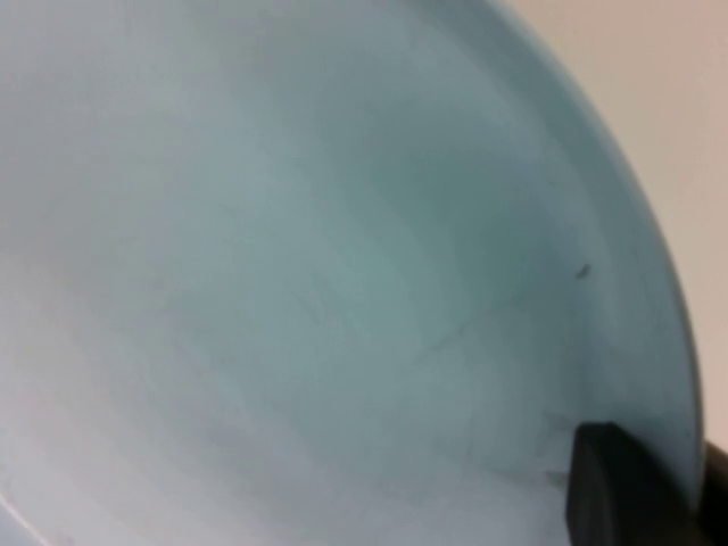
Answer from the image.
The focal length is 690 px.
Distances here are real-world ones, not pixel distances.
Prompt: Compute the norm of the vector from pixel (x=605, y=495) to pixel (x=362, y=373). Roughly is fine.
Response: 7 cm

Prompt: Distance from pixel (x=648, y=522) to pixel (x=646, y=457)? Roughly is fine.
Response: 2 cm

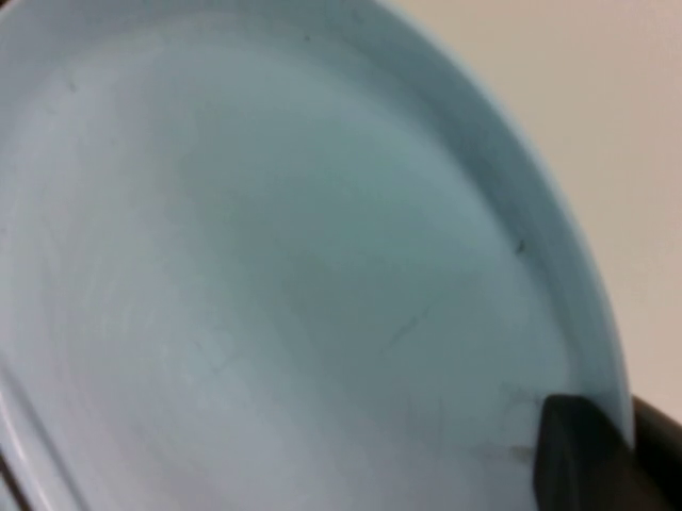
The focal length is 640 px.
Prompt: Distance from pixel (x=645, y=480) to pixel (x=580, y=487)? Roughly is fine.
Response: 1 cm

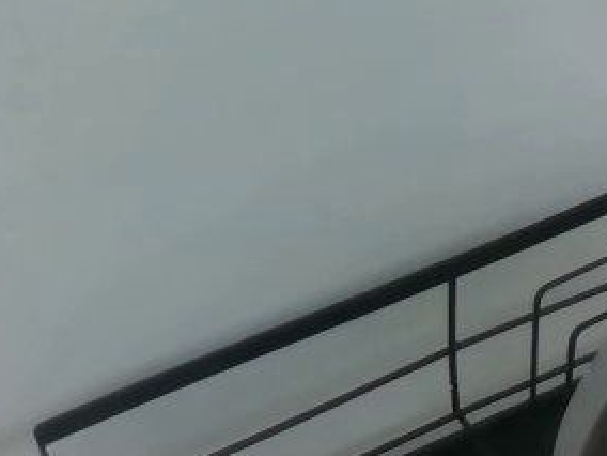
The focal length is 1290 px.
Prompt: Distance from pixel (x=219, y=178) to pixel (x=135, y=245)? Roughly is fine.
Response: 5 cm

